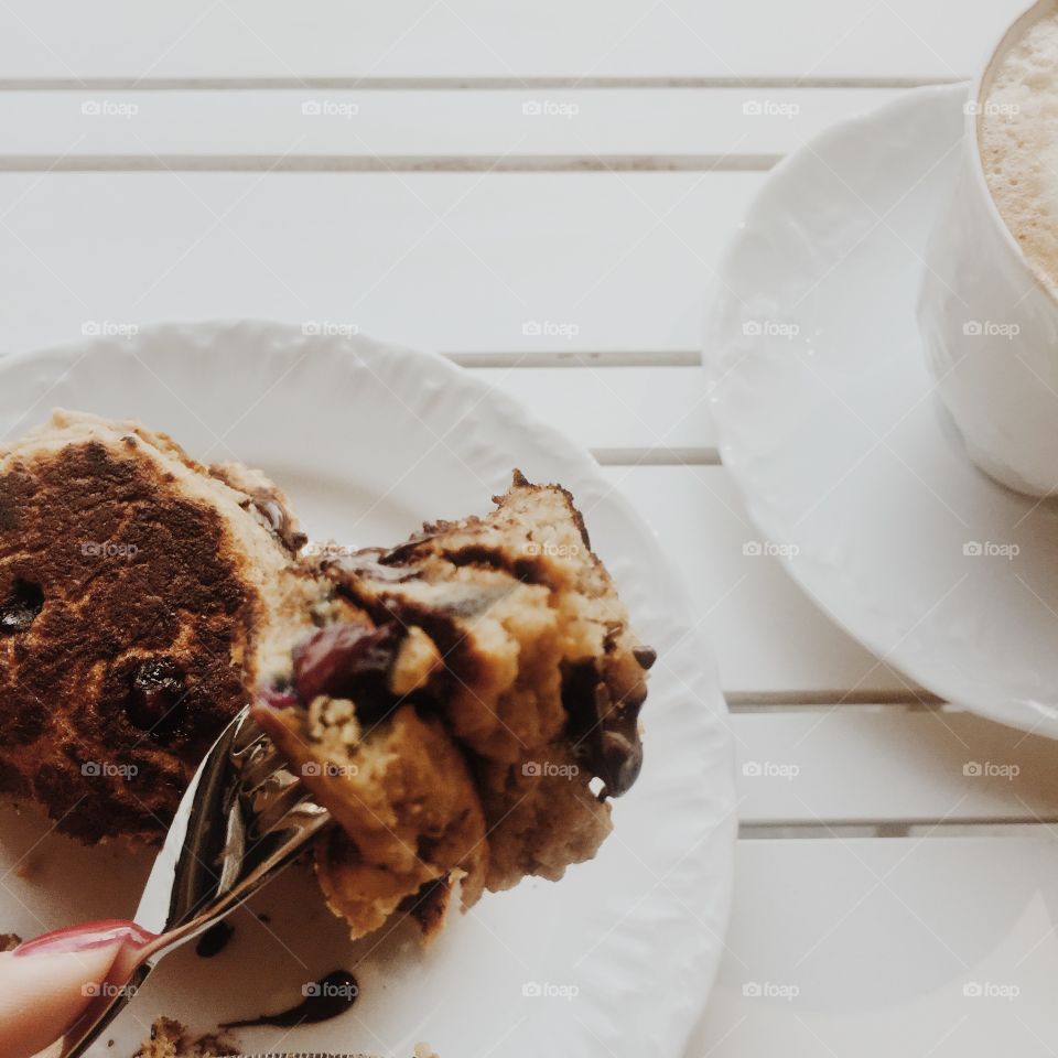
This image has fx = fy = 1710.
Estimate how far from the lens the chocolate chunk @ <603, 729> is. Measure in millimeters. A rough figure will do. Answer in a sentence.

The range from the camera to the chocolate chunk @ <603, 729> is 295 millimeters.

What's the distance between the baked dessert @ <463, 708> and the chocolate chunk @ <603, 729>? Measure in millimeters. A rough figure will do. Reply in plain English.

Straight-line distance, the baked dessert @ <463, 708> to the chocolate chunk @ <603, 729>: 25 millimeters.

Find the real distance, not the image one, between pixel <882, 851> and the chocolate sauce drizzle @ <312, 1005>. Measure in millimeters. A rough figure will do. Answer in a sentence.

The distance from pixel <882, 851> to the chocolate sauce drizzle @ <312, 1005> is 120 millimeters.

